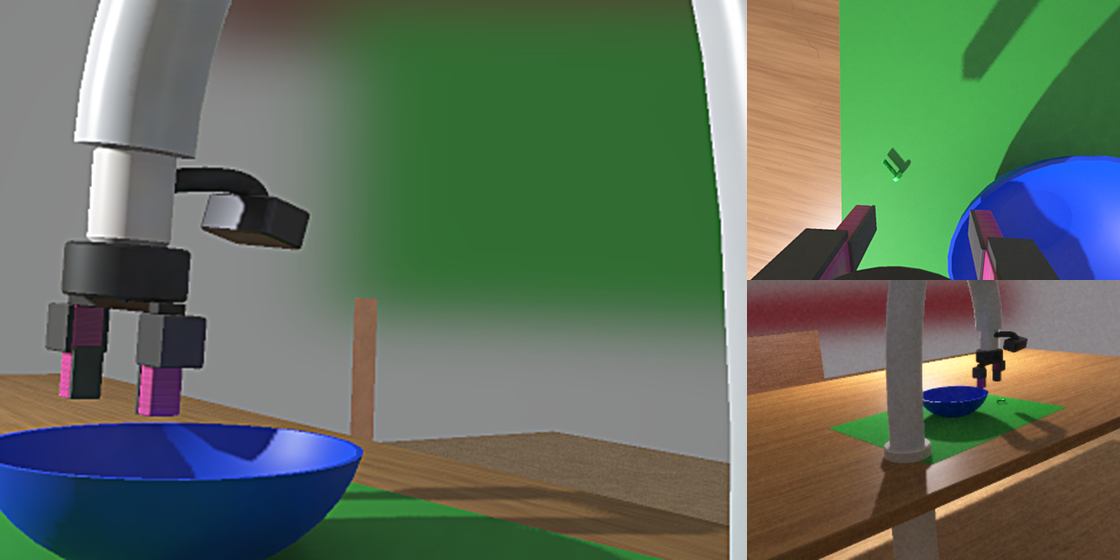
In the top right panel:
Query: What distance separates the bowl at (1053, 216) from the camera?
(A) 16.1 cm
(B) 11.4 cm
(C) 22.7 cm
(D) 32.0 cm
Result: (A)
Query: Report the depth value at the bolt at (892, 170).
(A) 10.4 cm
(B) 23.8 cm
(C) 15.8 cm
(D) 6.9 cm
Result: (C)
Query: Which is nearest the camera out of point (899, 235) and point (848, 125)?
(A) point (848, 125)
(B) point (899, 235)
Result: (A)
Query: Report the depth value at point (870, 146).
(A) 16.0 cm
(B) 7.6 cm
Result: (A)
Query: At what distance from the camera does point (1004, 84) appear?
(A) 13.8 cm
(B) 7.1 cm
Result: (A)
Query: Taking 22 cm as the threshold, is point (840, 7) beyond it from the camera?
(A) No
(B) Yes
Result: (A)
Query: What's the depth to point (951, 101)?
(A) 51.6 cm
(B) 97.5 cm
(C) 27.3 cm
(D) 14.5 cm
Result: (D)
